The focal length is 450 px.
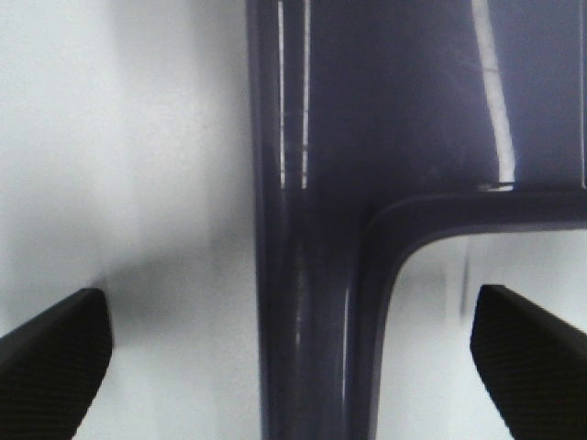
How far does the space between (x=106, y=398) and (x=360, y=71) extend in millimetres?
128

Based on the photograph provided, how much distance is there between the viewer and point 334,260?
13.4cm

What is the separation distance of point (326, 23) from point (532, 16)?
5.3cm

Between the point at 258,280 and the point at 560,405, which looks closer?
the point at 560,405

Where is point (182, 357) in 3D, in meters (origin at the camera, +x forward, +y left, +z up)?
(0.145, 0.035, -0.050)

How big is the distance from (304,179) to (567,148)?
0.07 metres

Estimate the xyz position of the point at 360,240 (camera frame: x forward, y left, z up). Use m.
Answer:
(0.133, -0.020, -0.012)

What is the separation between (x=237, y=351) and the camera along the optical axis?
146 millimetres

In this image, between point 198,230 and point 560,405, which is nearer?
point 560,405

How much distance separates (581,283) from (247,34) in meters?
0.13

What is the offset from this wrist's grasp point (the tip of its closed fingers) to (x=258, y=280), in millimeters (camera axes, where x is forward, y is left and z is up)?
(16, 10, 7)

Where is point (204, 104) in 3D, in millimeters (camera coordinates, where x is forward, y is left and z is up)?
(120, 23, 25)

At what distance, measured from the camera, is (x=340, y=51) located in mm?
116

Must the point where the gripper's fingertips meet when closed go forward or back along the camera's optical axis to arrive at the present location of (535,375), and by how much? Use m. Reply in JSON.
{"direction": "back", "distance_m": 0.025}

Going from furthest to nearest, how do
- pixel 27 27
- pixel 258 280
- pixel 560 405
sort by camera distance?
pixel 258 280 → pixel 27 27 → pixel 560 405

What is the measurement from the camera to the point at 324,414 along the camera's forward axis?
0.484 feet

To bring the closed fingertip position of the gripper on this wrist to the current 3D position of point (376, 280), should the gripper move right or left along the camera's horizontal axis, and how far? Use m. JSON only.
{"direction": "right", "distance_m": 0.026}

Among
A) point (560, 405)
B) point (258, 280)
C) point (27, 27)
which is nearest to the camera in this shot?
point (560, 405)

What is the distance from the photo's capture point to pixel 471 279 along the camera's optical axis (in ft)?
0.47

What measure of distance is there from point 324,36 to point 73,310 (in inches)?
3.47

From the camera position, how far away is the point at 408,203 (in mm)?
130

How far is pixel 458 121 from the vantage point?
4.88 inches

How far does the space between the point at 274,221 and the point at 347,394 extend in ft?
0.21

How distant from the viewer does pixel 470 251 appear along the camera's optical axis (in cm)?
13.8

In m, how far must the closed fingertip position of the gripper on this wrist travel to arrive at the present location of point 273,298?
0.02

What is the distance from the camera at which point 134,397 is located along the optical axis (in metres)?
0.15
